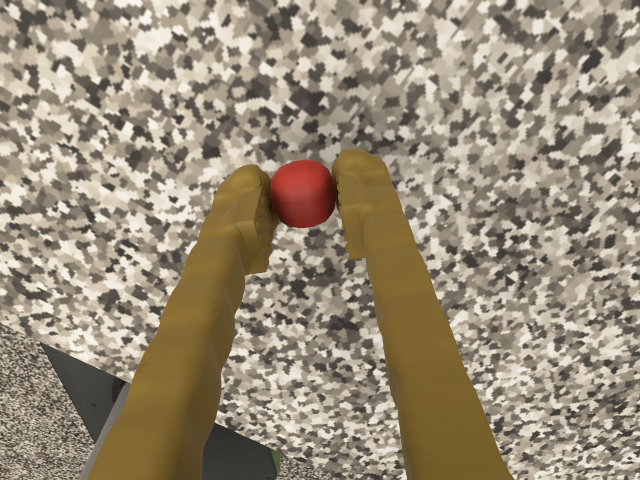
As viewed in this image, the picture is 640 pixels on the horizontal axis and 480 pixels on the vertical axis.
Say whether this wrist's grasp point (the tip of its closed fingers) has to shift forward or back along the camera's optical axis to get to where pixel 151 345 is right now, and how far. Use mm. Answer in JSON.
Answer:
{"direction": "back", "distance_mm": 77}

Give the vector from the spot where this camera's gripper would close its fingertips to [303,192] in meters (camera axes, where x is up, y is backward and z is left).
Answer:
(-0.001, 0.018, 0.000)

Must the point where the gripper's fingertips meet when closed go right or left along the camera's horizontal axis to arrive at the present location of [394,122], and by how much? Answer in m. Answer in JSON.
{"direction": "right", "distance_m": 0.037}

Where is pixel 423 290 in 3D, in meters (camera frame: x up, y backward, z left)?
(-0.010, -0.099, -0.021)

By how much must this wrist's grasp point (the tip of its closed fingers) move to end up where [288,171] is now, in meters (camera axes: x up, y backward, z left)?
(0.006, 0.015, 0.005)

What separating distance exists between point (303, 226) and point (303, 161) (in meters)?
0.022

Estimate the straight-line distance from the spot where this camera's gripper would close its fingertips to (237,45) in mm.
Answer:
67

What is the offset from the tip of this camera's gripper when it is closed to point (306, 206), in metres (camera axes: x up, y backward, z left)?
(-0.006, 0.017, -0.001)

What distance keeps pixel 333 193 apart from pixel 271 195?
21mm

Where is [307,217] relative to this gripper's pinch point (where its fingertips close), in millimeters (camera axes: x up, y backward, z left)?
(-9, 14, -1)

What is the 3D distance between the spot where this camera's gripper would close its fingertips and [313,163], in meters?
0.015

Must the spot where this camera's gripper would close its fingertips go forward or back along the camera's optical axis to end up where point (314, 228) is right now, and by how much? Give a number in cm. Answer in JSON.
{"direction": "forward", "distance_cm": 5.5}

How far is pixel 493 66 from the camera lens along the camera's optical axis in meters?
0.194

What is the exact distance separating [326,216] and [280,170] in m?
0.021

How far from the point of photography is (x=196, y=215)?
22.4 centimetres

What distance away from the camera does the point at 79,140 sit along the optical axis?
0.677 ft

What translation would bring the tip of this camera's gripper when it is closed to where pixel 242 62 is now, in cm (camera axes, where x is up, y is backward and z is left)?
(5.4, -2.0, 2.5)

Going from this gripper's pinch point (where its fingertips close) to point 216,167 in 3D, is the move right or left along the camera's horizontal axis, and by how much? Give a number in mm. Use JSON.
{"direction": "left", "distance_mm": 40}

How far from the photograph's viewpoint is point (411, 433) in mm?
69

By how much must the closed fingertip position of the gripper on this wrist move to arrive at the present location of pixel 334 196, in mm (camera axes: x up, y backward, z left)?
(-2, 11, -10)
